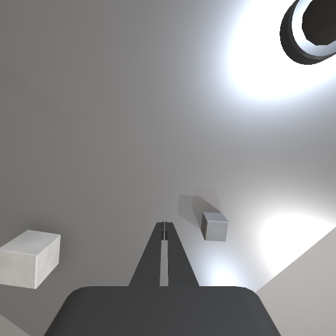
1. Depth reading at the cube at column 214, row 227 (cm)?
~25.5 centimetres
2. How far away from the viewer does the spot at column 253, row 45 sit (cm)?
~24.5 centimetres
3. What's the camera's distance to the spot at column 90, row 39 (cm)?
~24.3 centimetres
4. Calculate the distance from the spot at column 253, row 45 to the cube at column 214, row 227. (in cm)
~26.7 centimetres
